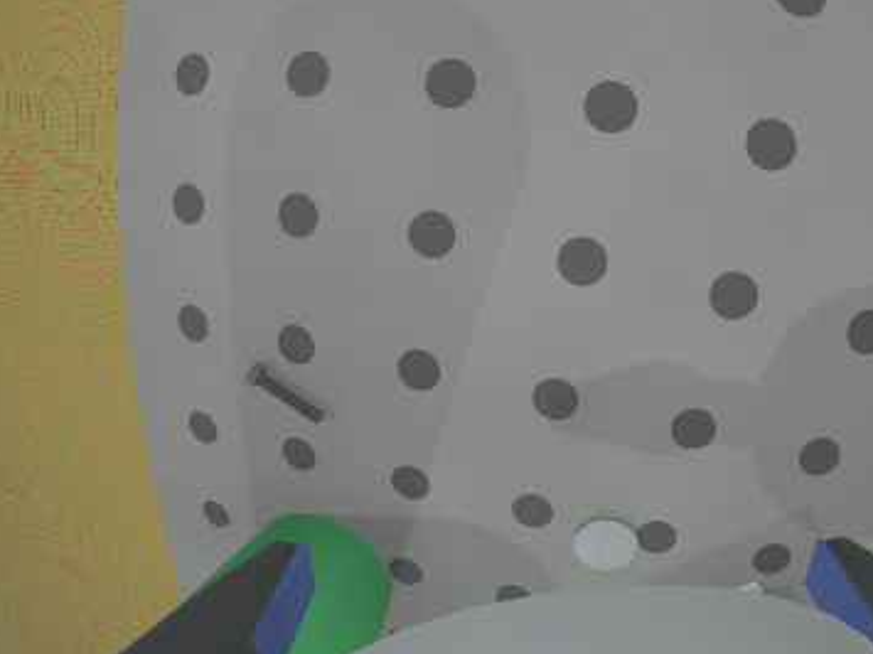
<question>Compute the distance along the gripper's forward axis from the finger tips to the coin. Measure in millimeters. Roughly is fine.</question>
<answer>73 millimetres</answer>
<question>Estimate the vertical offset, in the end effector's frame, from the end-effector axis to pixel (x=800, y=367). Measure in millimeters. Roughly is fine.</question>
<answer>24 millimetres up</answer>
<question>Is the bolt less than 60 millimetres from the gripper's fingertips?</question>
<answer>no</answer>
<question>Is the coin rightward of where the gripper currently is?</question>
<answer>yes</answer>
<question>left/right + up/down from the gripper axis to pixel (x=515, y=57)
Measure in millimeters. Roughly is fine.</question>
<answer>11 millimetres left, then 105 millimetres up</answer>
